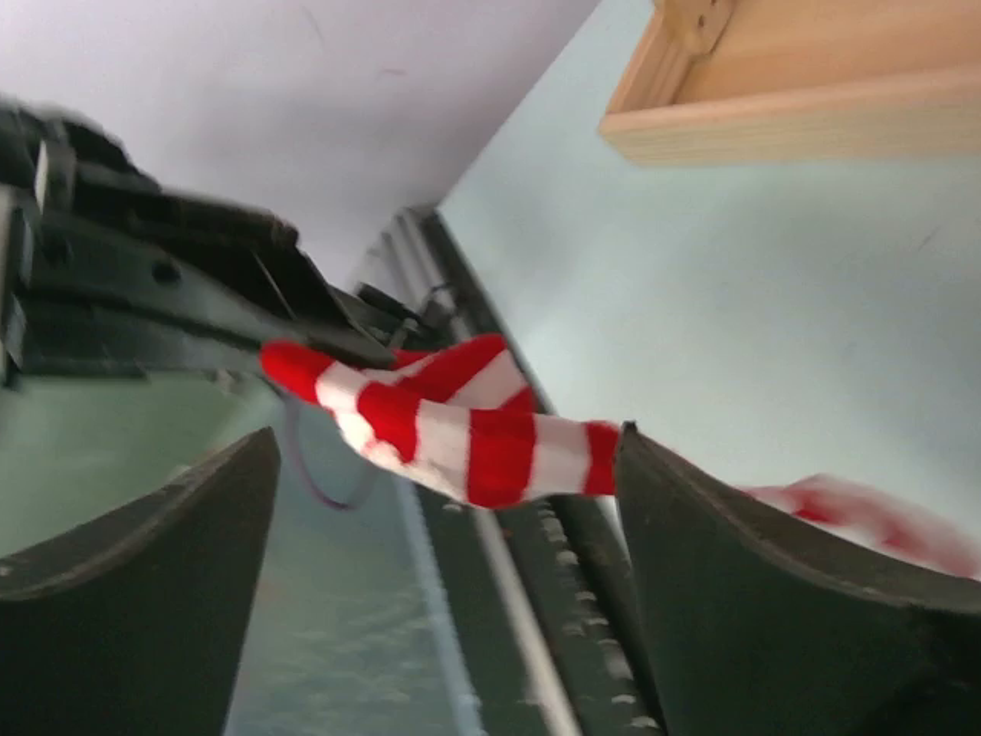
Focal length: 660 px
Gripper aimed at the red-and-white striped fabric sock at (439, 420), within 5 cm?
Yes.
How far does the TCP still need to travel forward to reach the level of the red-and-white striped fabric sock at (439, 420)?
Approx. 2.5 cm.
